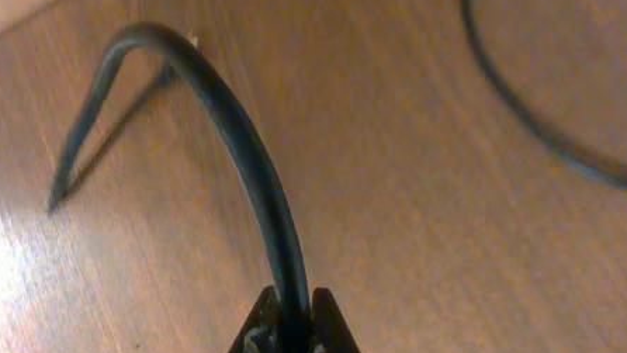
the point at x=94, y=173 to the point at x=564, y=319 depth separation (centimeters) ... 5
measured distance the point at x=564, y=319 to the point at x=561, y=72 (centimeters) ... 15
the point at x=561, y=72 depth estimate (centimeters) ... 29
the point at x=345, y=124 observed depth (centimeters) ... 30
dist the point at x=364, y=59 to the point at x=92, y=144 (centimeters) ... 21
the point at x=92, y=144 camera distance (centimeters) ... 33
